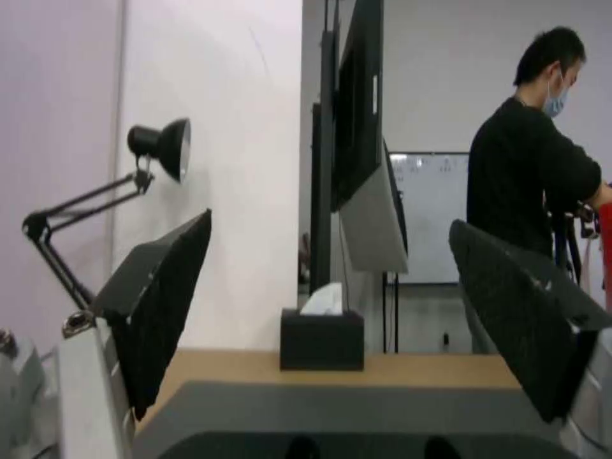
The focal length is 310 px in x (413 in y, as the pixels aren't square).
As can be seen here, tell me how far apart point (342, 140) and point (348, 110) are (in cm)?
8.6

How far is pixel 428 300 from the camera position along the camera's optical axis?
120.86 inches

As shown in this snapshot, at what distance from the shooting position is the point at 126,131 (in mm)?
893

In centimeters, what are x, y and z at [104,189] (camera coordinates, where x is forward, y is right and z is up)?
(70.8, -45.9, 7.0)

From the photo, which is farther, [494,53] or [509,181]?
[494,53]

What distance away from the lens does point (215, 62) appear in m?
0.913

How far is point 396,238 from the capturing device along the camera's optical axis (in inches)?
72.77

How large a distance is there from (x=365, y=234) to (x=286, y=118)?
1243 mm

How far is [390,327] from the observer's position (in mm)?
2914

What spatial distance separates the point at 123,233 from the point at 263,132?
0.454 meters

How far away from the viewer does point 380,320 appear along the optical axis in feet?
10.147

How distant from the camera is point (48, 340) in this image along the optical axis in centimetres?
82.8

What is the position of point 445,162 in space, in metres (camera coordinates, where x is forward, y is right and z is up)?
(2.839, 1.300, 0.472)

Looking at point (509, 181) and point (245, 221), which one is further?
point (509, 181)

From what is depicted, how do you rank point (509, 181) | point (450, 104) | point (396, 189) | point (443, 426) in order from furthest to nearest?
point (450, 104) → point (396, 189) → point (509, 181) → point (443, 426)

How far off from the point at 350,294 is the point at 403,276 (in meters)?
0.553

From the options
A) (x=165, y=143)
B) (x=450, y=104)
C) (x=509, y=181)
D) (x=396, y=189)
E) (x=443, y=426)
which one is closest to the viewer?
(x=443, y=426)

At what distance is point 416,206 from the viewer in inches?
111.31

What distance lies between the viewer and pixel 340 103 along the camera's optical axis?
3.717ft

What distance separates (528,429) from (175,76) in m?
1.024

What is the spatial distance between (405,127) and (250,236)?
253.6 centimetres

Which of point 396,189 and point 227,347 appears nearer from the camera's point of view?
point 227,347

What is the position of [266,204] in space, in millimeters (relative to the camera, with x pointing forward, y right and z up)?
(896, -110, 55)
